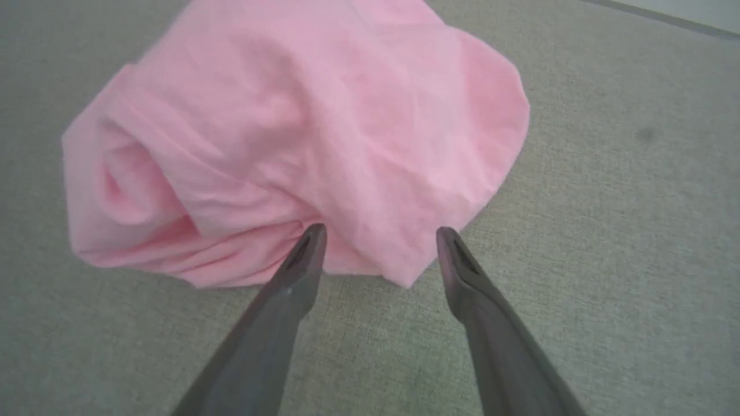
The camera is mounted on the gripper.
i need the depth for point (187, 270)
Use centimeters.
It's 11.9 cm away.
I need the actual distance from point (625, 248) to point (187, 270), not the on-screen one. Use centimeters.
Close to 20.8 cm.
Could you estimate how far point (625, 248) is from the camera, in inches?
I'd estimate 5.6 in.
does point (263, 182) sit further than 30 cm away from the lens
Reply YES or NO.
NO
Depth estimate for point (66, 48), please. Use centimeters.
It's 21.2 cm away.
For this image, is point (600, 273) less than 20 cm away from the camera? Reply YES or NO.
YES
